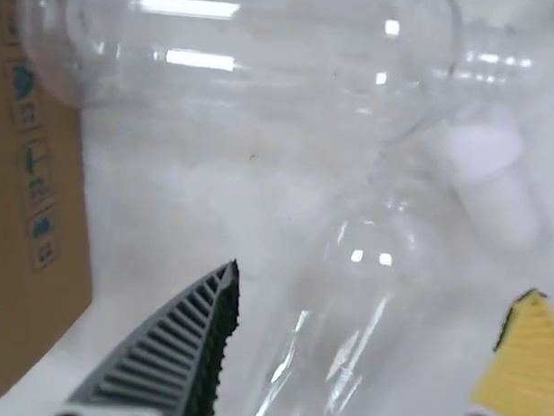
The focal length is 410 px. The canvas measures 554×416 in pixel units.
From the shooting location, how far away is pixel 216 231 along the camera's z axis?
6.12 inches

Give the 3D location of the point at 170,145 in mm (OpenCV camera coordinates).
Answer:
(-38, -23, 147)

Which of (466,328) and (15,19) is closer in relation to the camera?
(15,19)

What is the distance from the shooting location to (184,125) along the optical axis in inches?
5.64

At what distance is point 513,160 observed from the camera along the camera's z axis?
0.114m

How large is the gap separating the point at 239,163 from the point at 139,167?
1.55 inches

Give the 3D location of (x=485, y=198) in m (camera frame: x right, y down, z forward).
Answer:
(0.060, -0.003, 0.119)

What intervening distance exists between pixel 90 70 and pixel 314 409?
0.159 m

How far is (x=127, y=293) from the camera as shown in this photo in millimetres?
174

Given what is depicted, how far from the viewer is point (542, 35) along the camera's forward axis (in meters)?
0.114

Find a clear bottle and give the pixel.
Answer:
[345, 357]

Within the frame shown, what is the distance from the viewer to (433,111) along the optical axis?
0.124 meters

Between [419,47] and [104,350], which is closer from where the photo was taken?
[419,47]

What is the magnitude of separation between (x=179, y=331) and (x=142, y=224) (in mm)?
74

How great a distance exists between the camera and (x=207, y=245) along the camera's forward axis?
0.158 m

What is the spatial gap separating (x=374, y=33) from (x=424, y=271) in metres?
0.080

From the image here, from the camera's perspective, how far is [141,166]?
153 millimetres
